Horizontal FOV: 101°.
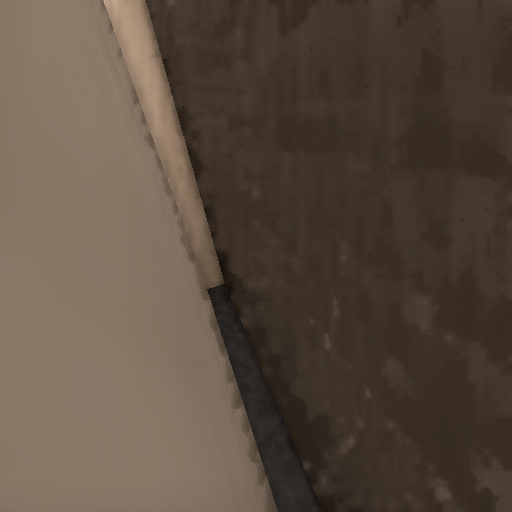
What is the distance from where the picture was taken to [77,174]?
0.061m

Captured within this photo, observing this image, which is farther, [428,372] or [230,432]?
[230,432]

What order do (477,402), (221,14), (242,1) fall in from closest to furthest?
(477,402), (242,1), (221,14)

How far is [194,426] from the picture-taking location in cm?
9.0

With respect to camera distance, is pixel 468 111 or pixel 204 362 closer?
pixel 468 111

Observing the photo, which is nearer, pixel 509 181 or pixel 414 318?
pixel 509 181

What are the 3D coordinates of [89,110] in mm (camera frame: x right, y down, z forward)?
(-75, -65, 95)

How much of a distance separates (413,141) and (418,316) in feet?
0.278

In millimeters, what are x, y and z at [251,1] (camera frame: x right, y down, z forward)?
(-3, -190, 157)

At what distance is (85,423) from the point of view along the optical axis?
0.110ft

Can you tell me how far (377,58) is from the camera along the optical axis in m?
0.089

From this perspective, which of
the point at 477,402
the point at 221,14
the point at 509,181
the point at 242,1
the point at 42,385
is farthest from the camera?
the point at 221,14

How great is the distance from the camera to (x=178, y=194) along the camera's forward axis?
0.996 meters

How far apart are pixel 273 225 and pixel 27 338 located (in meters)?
0.242

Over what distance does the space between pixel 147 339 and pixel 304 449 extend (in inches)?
28.32

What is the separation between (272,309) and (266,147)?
0.285 meters

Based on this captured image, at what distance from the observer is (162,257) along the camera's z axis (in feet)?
0.497

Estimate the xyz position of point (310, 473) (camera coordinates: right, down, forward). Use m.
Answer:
(0.156, 0.621, 0.602)

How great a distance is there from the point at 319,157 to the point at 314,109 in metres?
0.028

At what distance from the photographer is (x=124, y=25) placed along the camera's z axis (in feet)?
2.187

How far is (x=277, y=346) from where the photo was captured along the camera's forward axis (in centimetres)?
46.8

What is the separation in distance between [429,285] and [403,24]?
0.105 meters

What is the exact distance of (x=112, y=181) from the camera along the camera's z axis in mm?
93
